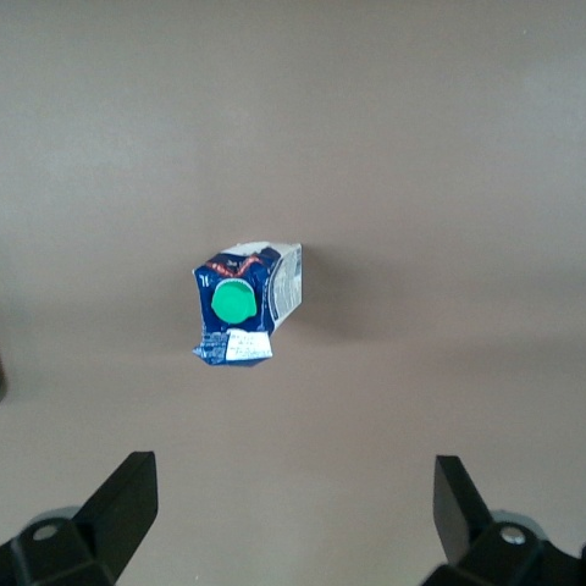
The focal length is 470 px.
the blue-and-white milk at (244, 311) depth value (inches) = 13.9
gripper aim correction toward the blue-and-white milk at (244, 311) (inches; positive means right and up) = -2.0, 1.0
